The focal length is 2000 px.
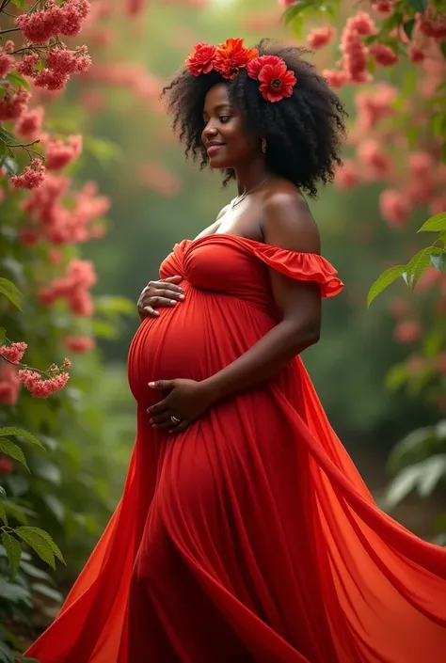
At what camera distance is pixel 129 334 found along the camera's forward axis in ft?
83.3

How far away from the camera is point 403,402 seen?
1914 cm

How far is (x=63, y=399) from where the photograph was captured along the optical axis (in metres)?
10.2

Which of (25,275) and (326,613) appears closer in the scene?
(326,613)

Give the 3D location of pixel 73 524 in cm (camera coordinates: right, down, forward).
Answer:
(-71, 92, 959)

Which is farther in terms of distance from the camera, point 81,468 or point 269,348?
point 81,468

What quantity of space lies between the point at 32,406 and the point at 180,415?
3.36m

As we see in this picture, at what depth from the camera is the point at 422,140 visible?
14992 mm

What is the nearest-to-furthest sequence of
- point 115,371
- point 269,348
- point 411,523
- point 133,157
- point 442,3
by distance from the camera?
1. point 269,348
2. point 442,3
3. point 411,523
4. point 115,371
5. point 133,157

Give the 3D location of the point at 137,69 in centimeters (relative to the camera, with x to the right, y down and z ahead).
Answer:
(-86, -264, 2016)

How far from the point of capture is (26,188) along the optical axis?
5.97 metres

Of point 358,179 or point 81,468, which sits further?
point 358,179

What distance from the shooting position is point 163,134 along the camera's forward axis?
78.0 feet

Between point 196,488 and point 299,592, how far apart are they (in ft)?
1.62

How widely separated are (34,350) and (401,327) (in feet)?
23.6

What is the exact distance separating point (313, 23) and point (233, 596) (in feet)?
44.0

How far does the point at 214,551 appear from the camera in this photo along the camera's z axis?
241 inches

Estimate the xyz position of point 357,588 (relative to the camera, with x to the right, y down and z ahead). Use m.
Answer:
(0.45, 0.86, 6.73)

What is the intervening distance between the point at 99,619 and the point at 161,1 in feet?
53.8

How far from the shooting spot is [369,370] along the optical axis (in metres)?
19.6

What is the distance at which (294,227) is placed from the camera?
629 centimetres

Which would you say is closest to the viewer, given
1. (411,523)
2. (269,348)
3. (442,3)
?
(269,348)

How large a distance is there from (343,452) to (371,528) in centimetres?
43
